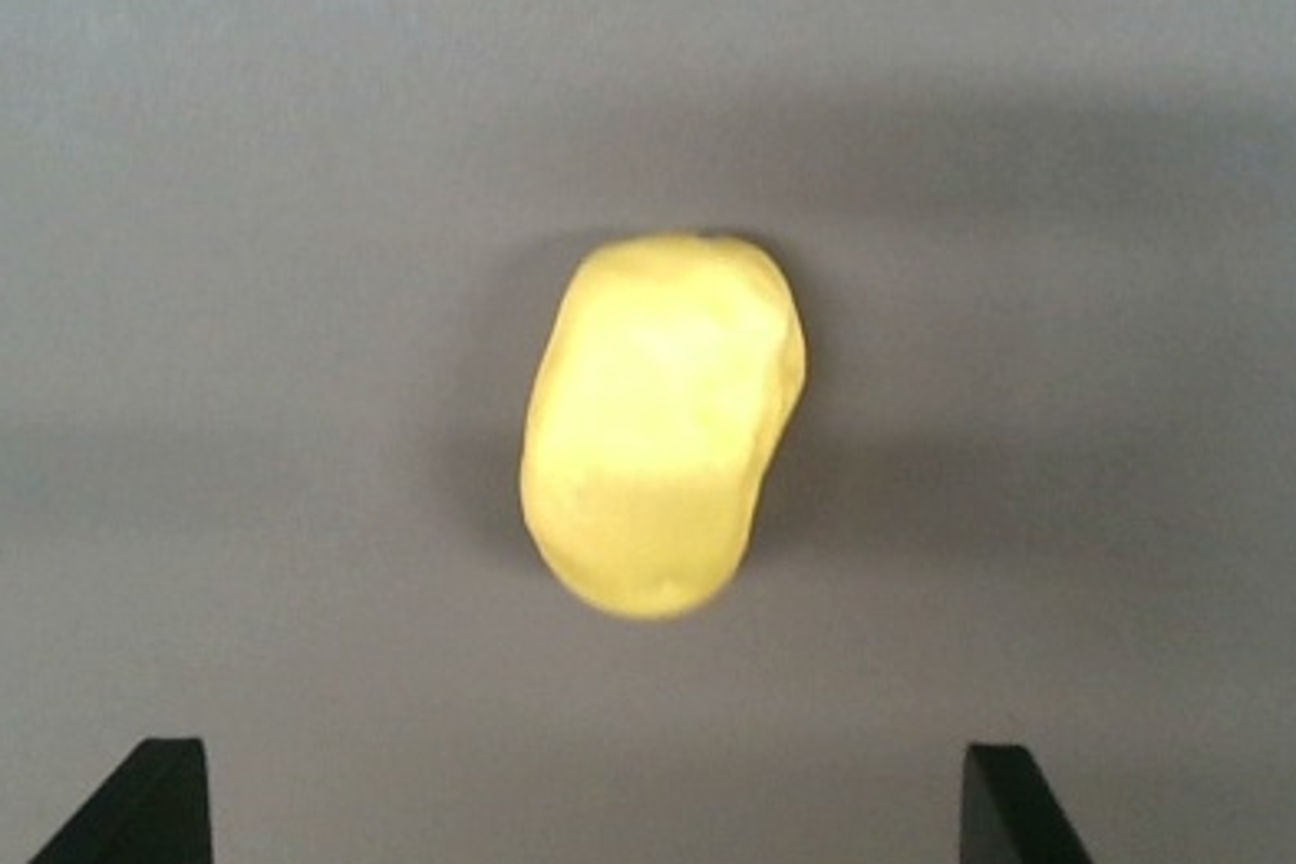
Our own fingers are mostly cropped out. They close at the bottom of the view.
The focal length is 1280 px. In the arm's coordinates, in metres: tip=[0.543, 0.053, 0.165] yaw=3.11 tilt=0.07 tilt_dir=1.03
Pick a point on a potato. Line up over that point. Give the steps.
Potato: pixel (661, 420)
Where the gripper would land: (639, 542)
Offset right in the image: about 0.006 m
Offset up in the image: about 0.028 m
Image right, in the arm's axes = (cos(yaw), sin(yaw)) = (cos(3.11), sin(3.11)) = (-1.000, 0.032)
Image up, in the arm's axes = (-sin(yaw), cos(yaw)) = (-0.032, -1.000)
Move = offset right * image right + offset up * image up = 0.006 * (-1.000, 0.032) + 0.028 * (-0.032, -1.000) = (-0.007, -0.028) m
Goal = tip + move = (0.543, 0.053) + (-0.007, -0.028) = (0.536, 0.025) m
Distance to move = sqrt((-0.007)^2 + (-0.028)^2) = 0.029 m
Already lined up (within 0.02 m)? 0.029 >= 0.02, so no
